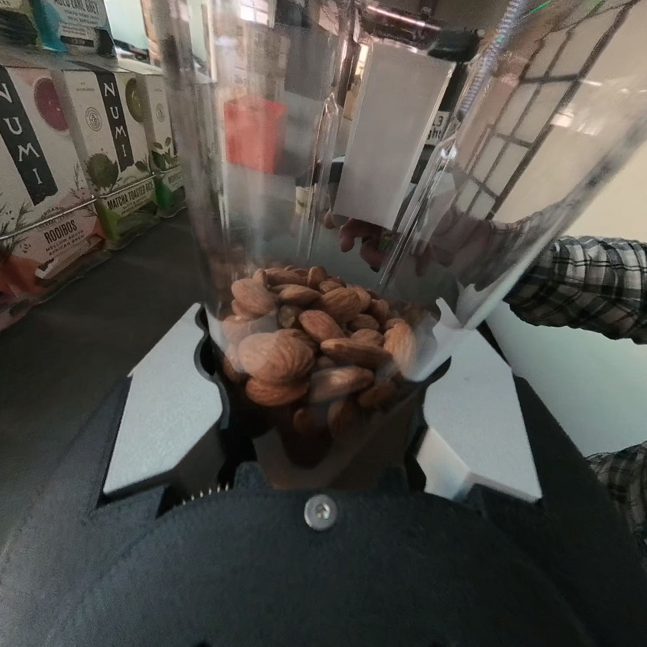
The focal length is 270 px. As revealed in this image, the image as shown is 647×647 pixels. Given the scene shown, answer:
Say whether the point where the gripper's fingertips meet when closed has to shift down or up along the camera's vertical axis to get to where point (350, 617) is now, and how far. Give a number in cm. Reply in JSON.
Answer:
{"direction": "down", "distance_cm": 5.7}

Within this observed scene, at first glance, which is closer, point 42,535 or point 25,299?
point 42,535

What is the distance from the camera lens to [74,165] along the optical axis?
0.701ft

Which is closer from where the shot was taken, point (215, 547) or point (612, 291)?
point (215, 547)

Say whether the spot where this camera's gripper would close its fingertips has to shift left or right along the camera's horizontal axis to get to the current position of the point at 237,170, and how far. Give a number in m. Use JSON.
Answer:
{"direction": "left", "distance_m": 0.018}

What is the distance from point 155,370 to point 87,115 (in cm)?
25.8

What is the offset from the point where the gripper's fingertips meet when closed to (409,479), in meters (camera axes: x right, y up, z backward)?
(0.050, -0.106, -0.007)

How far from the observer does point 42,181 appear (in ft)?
0.632

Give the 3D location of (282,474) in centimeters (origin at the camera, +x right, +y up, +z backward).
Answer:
(-1.8, -6.9, -12.4)

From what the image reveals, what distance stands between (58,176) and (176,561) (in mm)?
280

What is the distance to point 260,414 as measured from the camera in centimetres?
8.9

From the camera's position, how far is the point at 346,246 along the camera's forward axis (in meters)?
0.066

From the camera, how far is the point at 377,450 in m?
0.195

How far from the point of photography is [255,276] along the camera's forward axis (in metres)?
0.073

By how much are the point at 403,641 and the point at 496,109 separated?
8.0 centimetres

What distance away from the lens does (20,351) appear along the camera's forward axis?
0.616 ft

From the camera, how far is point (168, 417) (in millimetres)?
71

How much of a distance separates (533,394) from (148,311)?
271 millimetres

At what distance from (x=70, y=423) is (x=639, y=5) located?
256 millimetres

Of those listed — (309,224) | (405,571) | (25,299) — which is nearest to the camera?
(405,571)

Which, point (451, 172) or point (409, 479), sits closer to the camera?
point (451, 172)

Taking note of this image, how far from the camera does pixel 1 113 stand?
16.2cm

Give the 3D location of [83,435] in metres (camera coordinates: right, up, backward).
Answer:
(-0.058, -0.027, -0.066)

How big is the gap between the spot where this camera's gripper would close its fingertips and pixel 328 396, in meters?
0.079

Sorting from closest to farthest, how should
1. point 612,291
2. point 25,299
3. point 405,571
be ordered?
1. point 405,571
2. point 25,299
3. point 612,291

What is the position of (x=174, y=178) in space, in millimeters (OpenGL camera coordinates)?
(-190, 184, -344)

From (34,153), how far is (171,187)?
17.1 cm
